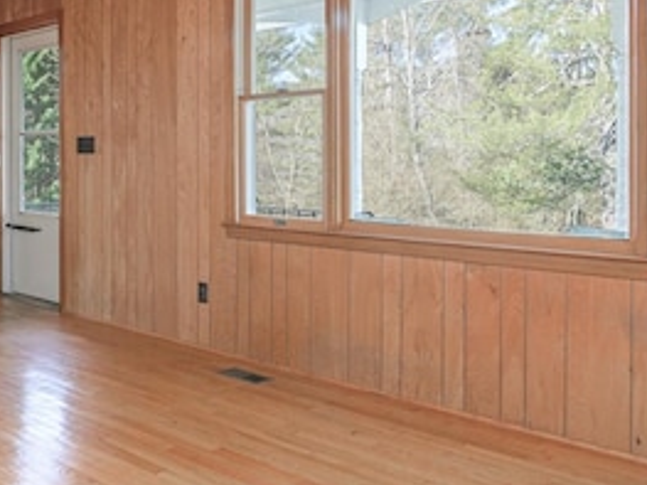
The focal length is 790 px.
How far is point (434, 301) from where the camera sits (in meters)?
3.72

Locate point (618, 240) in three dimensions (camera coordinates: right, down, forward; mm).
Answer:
(1104, -21, 3264)

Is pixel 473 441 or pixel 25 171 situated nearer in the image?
pixel 473 441

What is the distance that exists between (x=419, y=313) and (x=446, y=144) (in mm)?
789

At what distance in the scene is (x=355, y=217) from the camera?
407 centimetres

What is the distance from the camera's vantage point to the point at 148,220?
5009 millimetres

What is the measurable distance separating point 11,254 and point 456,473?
4641mm

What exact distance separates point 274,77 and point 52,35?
2.48 m

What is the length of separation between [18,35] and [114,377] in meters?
3.49

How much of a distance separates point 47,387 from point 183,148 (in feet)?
5.48

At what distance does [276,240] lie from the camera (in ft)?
14.2

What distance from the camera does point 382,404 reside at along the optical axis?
12.4 ft

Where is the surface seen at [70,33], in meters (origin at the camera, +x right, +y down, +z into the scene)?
(-1.84, -1.52, 5.46)

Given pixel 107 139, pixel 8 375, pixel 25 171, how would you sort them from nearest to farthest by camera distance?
1. pixel 8 375
2. pixel 107 139
3. pixel 25 171

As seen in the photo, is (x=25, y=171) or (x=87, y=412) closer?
(x=87, y=412)

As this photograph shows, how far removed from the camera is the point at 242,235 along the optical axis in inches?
176

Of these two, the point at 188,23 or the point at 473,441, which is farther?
the point at 188,23

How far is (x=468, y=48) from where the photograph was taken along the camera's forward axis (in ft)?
12.0

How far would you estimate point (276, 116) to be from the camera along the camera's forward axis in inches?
171

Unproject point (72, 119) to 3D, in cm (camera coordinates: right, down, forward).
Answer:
(-183, -89, 550)

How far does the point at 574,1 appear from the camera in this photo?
3356 mm

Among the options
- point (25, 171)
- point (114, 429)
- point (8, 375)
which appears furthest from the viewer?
point (25, 171)

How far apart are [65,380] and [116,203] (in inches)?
63.1
